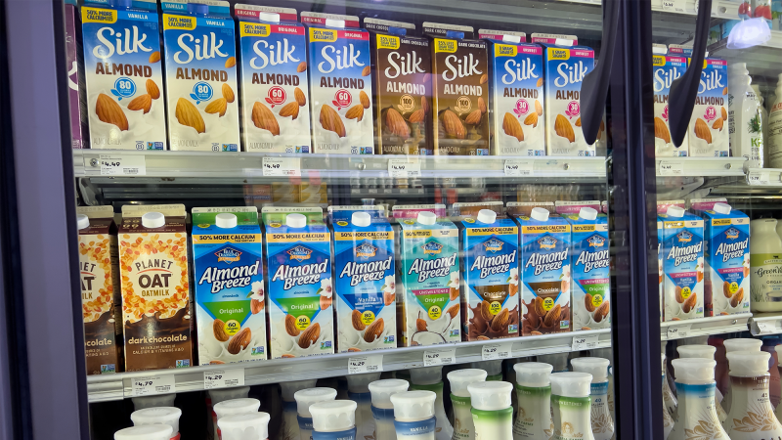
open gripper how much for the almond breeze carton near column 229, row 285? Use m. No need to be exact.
Around 0.10 metres, I'd say.
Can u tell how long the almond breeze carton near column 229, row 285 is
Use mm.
Approximately 235 millimetres.
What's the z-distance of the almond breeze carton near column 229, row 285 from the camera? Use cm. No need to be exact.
Roughly 106 centimetres from the viewpoint.
